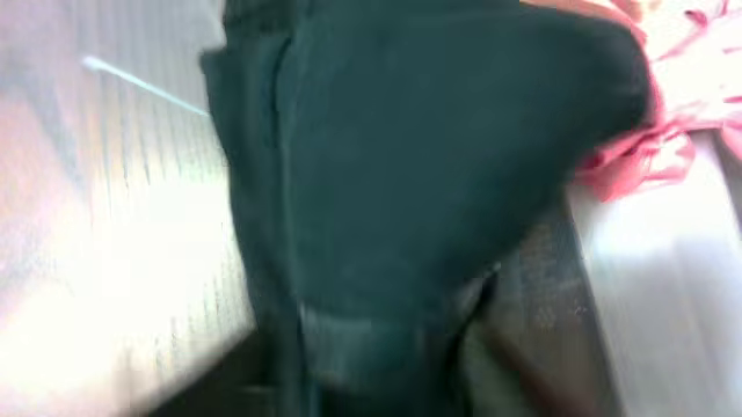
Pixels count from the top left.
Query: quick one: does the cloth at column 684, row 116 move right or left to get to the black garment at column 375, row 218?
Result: left
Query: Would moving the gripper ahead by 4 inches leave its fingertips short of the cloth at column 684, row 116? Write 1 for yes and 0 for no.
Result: 0
